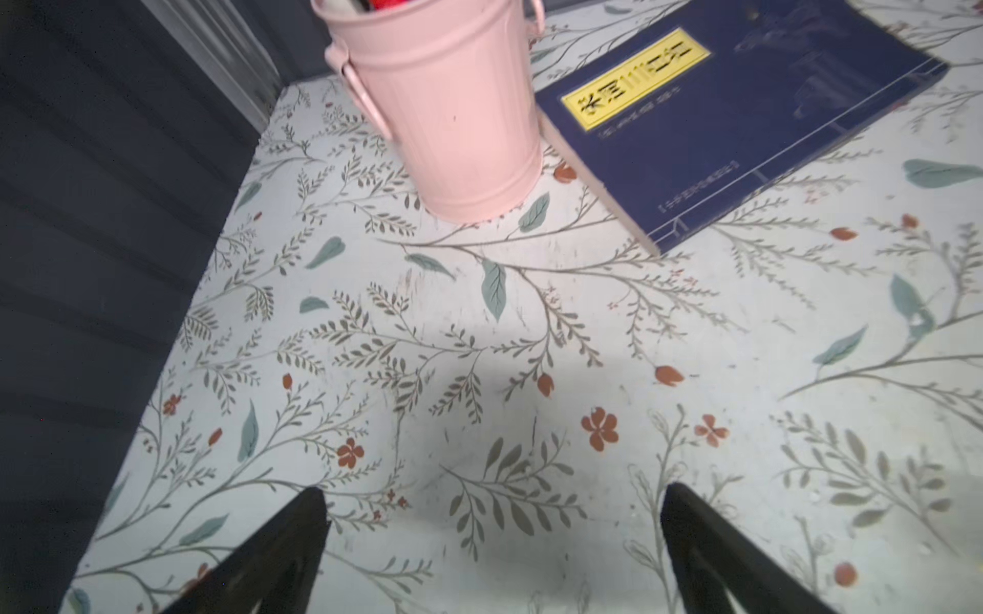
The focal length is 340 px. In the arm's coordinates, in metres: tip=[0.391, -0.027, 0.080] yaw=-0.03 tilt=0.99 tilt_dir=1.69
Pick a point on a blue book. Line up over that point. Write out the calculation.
Blue book: at (742, 86)
Where the gripper would land: (524, 504)
Gap right in the picture ≈ 0.141 m
Gap up in the picture ≈ 0.199 m
Picture right, in the arm's axes = (cos(yaw), sin(yaw)) = (cos(-0.03), sin(-0.03)) = (1.000, -0.030)
Picture up, in the arm's axes = (-sin(yaw), cos(yaw)) = (0.030, 1.000)
Move = gap right × picture right + gap up × picture up = 0.141 × (1.000, -0.030) + 0.199 × (0.030, 1.000) = (0.147, 0.195) m
New position = tip + move = (0.391, -0.027) + (0.147, 0.195) = (0.538, 0.168) m
Length of the move = √(0.147² + 0.195²) = 0.244 m
Lined up before the move (within 0.02 m)? 0.244 ≥ 0.02, so no
